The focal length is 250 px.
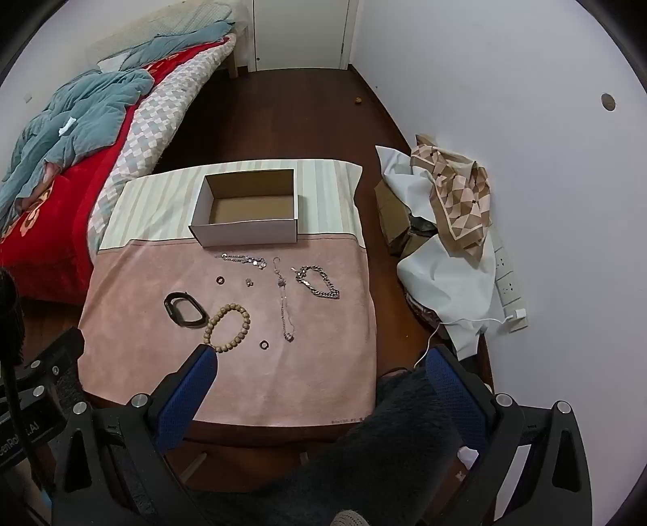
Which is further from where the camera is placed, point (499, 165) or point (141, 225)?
point (499, 165)

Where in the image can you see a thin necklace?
(284, 300)

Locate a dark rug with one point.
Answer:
(404, 445)

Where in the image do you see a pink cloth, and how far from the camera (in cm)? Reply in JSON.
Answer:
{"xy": [316, 364], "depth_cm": 36.1}

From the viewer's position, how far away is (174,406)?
0.067m

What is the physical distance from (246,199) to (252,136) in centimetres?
101.8

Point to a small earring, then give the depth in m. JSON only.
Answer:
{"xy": [250, 282], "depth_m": 0.403}

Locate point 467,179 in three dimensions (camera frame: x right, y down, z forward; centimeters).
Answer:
(50.9, -33.3, 71.4)

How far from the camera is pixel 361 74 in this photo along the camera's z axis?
1586 millimetres

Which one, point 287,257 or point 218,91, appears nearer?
point 287,257

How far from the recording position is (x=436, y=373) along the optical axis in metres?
0.095

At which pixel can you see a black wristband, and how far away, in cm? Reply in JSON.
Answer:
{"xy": [185, 310], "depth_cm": 37.5}

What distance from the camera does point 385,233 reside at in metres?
0.905

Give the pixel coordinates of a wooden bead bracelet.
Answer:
(227, 328)

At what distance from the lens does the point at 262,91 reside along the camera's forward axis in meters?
1.492

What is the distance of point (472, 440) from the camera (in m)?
0.060

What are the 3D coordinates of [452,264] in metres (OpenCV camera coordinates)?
(0.431, -0.035, 0.743)

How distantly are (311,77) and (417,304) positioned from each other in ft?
6.709

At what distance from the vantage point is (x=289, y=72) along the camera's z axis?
1699 millimetres

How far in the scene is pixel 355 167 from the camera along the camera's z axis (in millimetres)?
582

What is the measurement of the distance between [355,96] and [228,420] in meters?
2.028

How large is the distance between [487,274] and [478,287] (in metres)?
0.055

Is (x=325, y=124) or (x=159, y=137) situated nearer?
(x=159, y=137)
